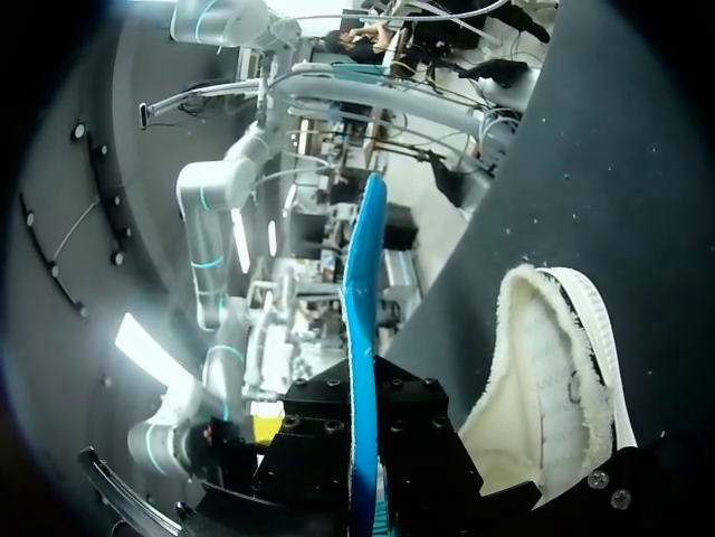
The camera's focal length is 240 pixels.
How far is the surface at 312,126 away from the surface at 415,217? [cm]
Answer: My estimate is 415.8 cm.
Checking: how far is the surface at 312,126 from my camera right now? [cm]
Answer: Somewhere near 466.3 cm.
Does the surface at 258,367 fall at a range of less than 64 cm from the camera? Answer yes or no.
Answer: no
